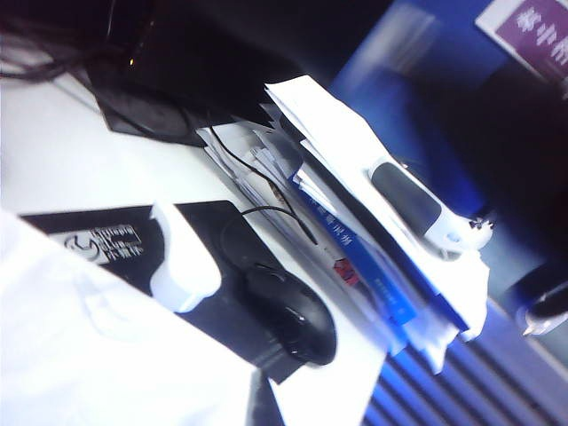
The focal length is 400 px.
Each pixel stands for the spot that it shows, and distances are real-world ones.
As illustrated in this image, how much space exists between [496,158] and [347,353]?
14.45 inches

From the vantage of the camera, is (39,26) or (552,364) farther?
(552,364)

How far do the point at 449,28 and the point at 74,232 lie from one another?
59.0 centimetres

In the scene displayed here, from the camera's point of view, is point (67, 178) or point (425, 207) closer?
point (67, 178)

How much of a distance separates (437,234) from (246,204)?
23.8 cm

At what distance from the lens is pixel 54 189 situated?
1.114 feet

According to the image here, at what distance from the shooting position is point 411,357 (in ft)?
2.737

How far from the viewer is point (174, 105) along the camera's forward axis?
571mm

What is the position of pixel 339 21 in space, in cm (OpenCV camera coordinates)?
(6.8, -27.4, 57.5)

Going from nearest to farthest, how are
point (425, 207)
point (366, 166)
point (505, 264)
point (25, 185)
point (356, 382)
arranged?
point (25, 185), point (356, 382), point (425, 207), point (366, 166), point (505, 264)

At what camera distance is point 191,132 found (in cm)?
55.1

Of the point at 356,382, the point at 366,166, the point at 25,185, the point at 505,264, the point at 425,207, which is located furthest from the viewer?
the point at 505,264

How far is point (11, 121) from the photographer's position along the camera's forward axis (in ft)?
1.199

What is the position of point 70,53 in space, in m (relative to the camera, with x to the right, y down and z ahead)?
(-0.273, -0.199, 0.501)

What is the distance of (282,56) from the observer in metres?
0.573

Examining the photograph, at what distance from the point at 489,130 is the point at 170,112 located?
513 millimetres

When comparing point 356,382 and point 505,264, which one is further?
point 505,264

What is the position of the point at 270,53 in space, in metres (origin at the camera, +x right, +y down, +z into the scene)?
(-0.029, -0.222, 0.558)

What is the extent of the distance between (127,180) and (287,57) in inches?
11.85

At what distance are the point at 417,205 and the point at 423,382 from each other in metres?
0.522

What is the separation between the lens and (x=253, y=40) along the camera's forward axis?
52.7 centimetres

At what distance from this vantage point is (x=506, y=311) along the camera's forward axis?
730 mm

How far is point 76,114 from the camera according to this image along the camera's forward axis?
1.426 feet
